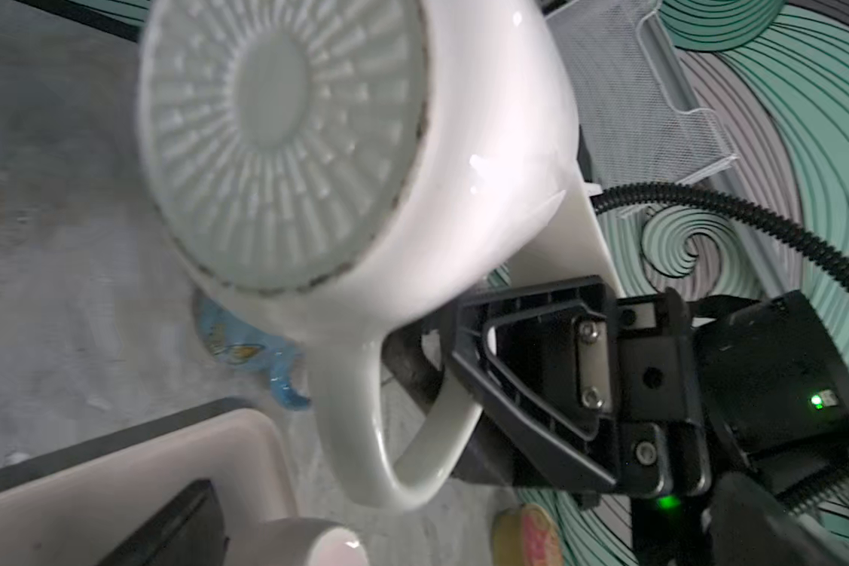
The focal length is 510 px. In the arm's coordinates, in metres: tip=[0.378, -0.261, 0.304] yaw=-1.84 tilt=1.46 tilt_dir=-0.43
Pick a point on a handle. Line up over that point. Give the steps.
Handle: pixel (378, 449)
Going straight down, the gripper lands: below the picture
Gap right in the picture ≈ -0.008 m
Gap up in the picture ≈ 0.012 m
Picture right, in the arm's axes = (cos(yaw), sin(yaw)) = (cos(-1.84), sin(-1.84)) = (-0.266, -0.964)
Picture up, in the arm's axes = (-sin(yaw), cos(yaw)) = (0.964, -0.266)
Move = gap right * picture right + gap up * picture up = -0.008 * (-0.266, -0.964) + 0.012 * (0.964, -0.266) = (0.014, 0.005) m
New position = tip + move = (0.378, -0.261) + (0.014, 0.005) = (0.392, -0.256) m
Length of the move = sqrt(0.014^2 + 0.005^2) = 0.015 m
Lined up before moving (within 0.02 m)? 0.015 < 0.02, so yes
